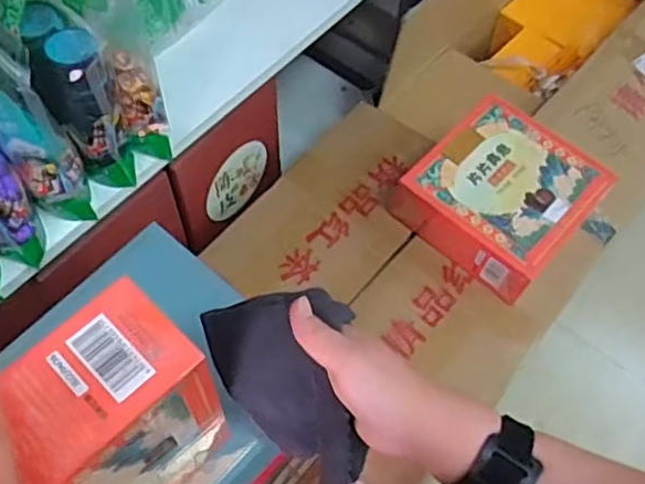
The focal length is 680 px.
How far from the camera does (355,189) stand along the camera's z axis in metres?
0.978

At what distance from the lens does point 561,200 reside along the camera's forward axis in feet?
2.907

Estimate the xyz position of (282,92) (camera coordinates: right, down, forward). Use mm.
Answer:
(-78, -288, 1332)

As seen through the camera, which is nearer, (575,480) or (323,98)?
(575,480)

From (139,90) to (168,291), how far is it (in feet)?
0.677

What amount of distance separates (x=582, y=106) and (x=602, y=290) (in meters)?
0.811

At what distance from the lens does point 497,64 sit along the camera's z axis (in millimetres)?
1311

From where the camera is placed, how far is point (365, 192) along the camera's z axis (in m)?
0.973

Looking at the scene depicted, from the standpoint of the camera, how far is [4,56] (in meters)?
0.541

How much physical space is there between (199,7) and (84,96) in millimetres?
280

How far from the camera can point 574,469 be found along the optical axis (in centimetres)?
40.6

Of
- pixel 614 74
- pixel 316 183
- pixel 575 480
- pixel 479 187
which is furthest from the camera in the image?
pixel 614 74

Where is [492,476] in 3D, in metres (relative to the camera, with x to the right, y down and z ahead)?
(0.102, 0.141, 0.406)

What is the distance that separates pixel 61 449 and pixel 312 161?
72.7cm

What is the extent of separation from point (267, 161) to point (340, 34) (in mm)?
332

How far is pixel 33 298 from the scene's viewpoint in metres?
0.762

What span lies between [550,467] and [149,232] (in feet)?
1.465

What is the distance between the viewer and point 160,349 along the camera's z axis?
15.99 inches

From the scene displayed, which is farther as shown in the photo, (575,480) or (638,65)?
(638,65)

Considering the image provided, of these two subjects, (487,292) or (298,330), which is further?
(487,292)

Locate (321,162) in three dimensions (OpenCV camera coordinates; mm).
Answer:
(-1, -121, 1054)

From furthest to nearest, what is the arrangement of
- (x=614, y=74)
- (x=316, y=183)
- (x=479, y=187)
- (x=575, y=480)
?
(x=614, y=74), (x=316, y=183), (x=479, y=187), (x=575, y=480)

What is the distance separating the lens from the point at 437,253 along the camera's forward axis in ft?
3.036
